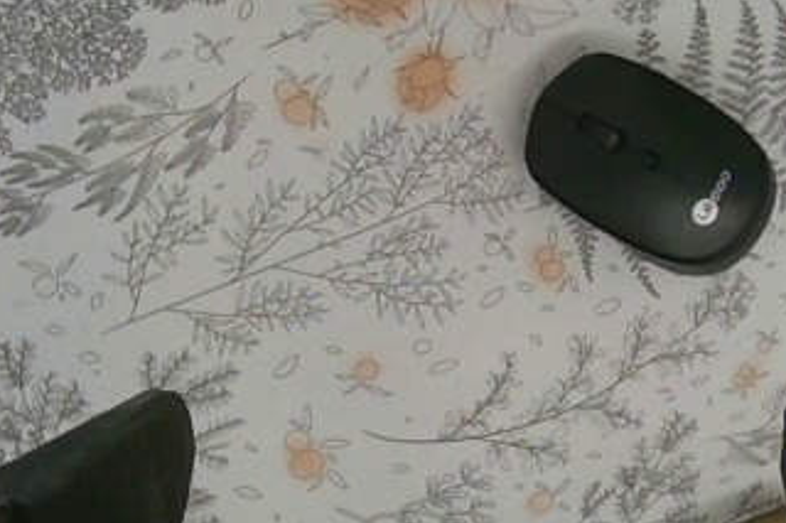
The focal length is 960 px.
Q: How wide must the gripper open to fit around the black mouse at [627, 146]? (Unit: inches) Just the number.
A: 2.2
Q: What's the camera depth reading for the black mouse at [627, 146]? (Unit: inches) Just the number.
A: 13.0
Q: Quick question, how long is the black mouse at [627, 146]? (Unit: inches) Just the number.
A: 3.7
